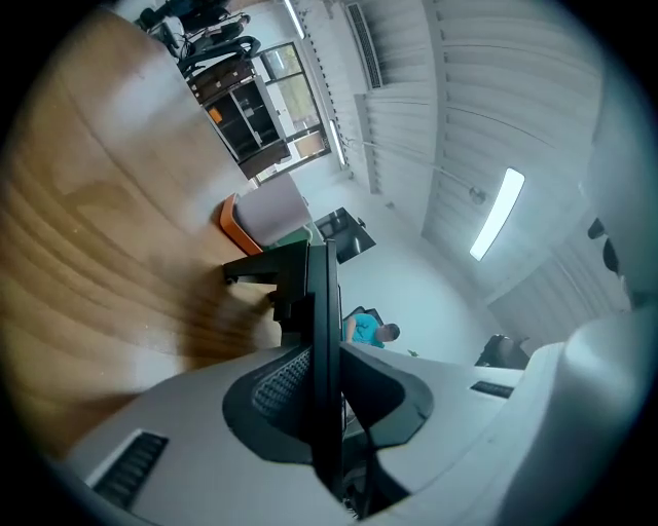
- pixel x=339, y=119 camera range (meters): 3.3
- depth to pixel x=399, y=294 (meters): 2.3
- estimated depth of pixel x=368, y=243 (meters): 2.7
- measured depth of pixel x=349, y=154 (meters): 4.0
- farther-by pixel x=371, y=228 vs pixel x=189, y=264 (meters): 3.0
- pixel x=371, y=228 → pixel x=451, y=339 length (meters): 2.5
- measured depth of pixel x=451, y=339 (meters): 1.8
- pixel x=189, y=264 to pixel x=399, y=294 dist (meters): 2.6
